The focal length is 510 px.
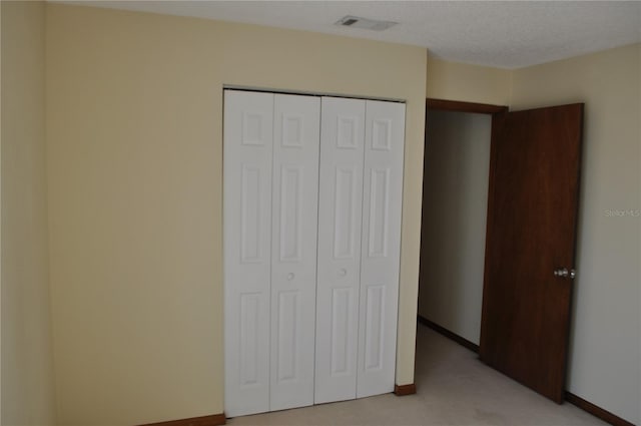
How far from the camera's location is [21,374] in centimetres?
201

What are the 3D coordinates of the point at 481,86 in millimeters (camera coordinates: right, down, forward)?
(1233, -968, 3916)

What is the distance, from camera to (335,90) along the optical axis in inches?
125

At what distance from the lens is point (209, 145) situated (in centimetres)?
294

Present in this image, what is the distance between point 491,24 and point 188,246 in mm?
2106

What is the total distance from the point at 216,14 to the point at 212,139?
0.68 m

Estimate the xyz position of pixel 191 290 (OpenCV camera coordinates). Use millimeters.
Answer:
(-754, 452, 2992)

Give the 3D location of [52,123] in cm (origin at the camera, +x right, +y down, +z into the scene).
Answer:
(-139, -46, 265)

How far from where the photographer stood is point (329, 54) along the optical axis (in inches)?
124

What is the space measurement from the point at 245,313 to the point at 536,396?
2147 mm

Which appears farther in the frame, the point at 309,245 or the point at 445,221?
the point at 445,221

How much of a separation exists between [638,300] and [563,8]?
1799 mm

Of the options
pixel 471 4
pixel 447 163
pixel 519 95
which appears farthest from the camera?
pixel 447 163

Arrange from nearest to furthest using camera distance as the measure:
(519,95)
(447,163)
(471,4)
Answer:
(471,4), (519,95), (447,163)

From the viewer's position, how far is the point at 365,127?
10.9 feet

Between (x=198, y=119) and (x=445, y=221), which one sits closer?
(x=198, y=119)

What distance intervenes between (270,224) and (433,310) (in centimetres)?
254

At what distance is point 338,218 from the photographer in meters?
3.30

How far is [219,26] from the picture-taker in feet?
9.53

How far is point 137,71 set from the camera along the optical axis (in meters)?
2.78

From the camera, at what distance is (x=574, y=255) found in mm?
3451

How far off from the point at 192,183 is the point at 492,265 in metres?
2.48

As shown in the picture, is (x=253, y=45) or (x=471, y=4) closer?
(x=471, y=4)
